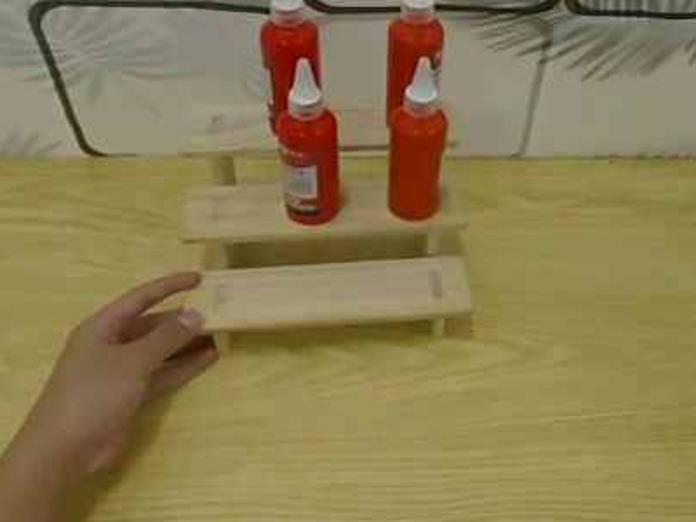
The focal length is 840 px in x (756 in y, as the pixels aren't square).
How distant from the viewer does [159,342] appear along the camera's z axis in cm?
56.8

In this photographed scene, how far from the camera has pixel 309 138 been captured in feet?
1.760

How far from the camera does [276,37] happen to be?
0.536m

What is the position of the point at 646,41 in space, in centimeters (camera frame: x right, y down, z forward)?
(23.6, -19.2, 62.0)

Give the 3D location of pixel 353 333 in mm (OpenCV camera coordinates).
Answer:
(6, 56, 631)

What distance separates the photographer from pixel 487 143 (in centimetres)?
72.5

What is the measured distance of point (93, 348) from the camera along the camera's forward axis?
0.550 metres

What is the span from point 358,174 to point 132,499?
0.267 metres

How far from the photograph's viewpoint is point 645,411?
0.588 meters

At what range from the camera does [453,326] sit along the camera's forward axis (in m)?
0.630

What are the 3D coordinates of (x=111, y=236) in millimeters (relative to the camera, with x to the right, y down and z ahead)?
(-184, -25, 700)

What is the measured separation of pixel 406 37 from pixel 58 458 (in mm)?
339

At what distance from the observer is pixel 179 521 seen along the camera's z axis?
0.553 m

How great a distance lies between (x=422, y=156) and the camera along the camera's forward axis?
55.4 cm
